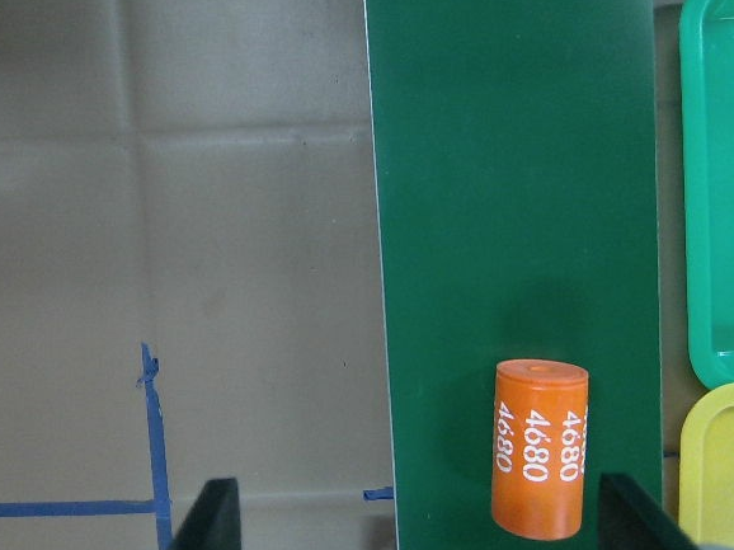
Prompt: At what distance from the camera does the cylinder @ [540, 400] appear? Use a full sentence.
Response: Seen from the camera, the cylinder lies at a depth of 273mm.

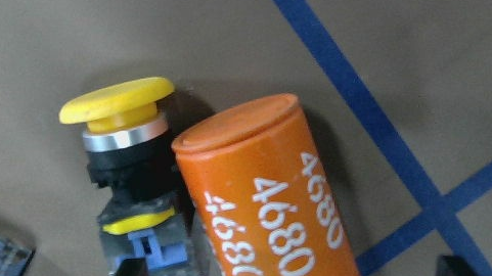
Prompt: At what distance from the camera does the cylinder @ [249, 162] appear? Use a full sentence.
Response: Seen from the camera, the cylinder lies at a depth of 148mm.

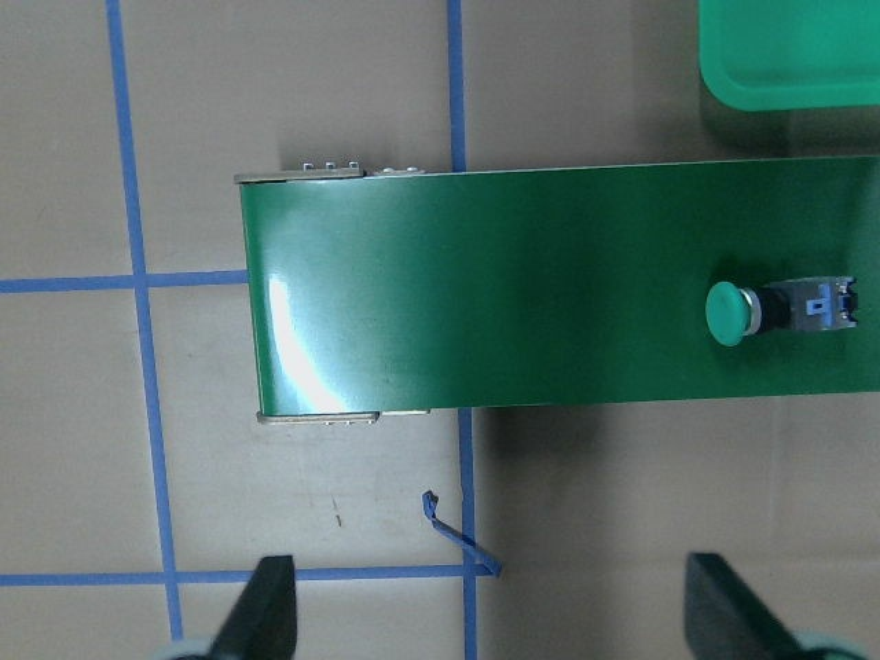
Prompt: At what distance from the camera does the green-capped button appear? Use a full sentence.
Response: Seen from the camera, the green-capped button lies at a depth of 378mm.

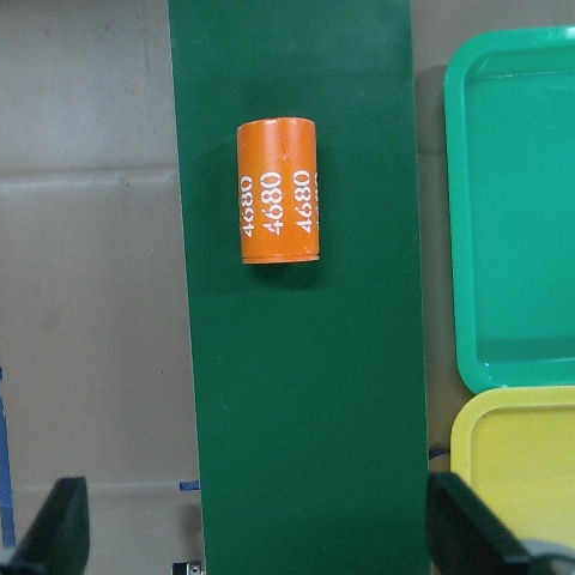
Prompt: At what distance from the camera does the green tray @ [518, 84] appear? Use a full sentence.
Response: Seen from the camera, the green tray @ [518, 84] lies at a depth of 408mm.

